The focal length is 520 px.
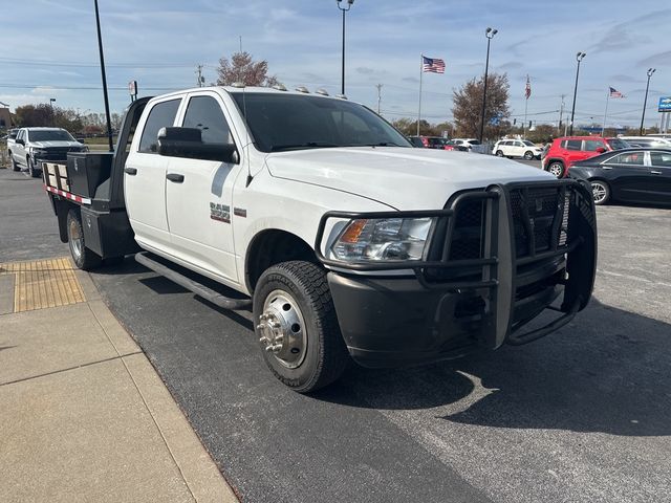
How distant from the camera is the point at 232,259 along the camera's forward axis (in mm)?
3832

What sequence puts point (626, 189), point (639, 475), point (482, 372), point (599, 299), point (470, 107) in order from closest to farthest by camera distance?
point (639, 475)
point (482, 372)
point (599, 299)
point (626, 189)
point (470, 107)

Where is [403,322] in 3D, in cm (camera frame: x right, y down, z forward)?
(35, 36, 264)

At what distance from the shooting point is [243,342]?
4184 millimetres

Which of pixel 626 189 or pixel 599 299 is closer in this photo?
pixel 599 299

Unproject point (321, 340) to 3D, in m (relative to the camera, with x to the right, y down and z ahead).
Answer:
(-0.08, 0.51, 2.98)

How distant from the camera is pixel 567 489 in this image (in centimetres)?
245

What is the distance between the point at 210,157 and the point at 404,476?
2.46 metres

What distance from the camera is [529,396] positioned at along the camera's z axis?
337 centimetres

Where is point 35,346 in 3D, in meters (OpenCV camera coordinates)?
(-2.34, 0.74, 4.04)

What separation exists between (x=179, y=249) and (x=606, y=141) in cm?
2256

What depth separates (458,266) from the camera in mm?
2639

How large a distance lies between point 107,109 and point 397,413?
2344 cm

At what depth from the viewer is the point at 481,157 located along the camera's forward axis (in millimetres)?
3609

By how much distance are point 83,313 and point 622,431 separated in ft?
14.5

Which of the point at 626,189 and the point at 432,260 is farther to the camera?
the point at 626,189

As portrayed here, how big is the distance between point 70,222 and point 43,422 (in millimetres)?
4313

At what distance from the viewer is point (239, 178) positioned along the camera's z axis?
12.0 ft

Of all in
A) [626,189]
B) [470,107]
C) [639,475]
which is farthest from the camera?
[470,107]

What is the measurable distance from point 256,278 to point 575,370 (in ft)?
7.88

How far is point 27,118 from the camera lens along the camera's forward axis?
7231 cm

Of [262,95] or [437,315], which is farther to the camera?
[262,95]

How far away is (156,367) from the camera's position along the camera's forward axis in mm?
3727
